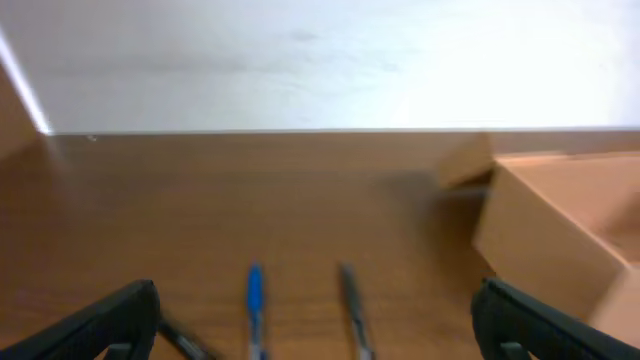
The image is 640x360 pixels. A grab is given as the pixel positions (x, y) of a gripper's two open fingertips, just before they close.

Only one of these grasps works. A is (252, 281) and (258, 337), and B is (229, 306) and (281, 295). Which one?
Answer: B

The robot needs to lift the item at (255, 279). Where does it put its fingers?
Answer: [[233, 305], [278, 288]]

